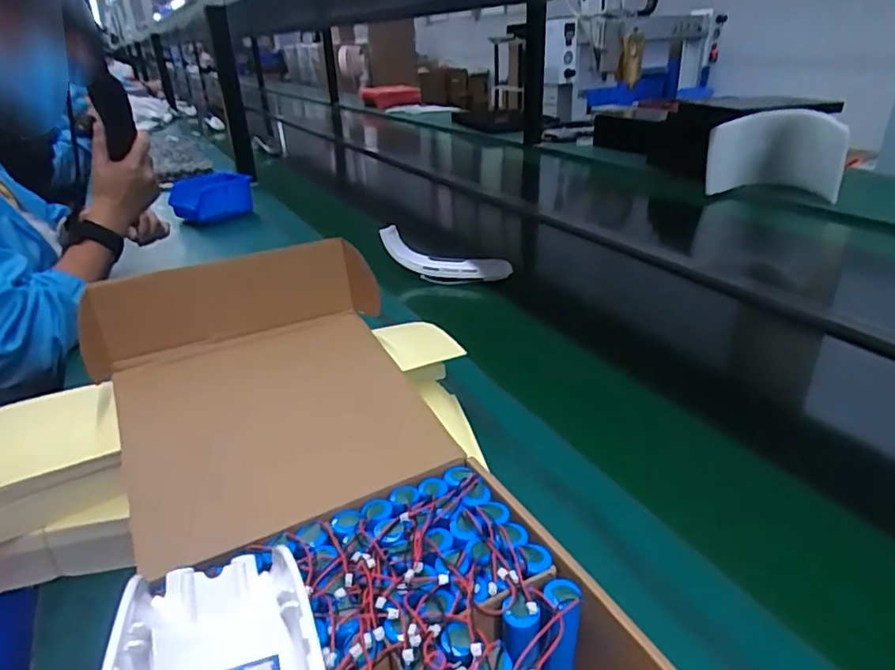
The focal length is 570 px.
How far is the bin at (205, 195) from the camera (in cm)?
122.9
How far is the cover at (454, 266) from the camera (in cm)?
86.5
